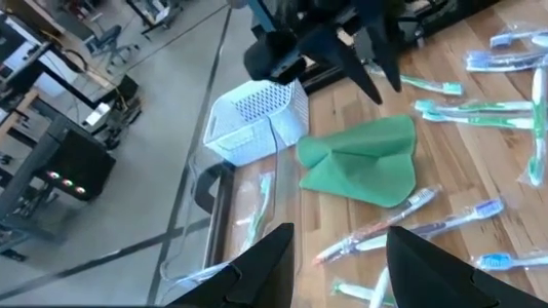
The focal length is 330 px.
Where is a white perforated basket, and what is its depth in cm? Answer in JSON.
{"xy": [261, 103], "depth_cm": 70.6}
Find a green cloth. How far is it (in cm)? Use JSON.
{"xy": [356, 159], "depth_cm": 49.3}
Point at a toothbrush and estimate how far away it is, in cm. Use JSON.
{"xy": [498, 261], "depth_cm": 33.2}
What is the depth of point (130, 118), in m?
3.78
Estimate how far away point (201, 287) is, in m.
0.07
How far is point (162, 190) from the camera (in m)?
2.59
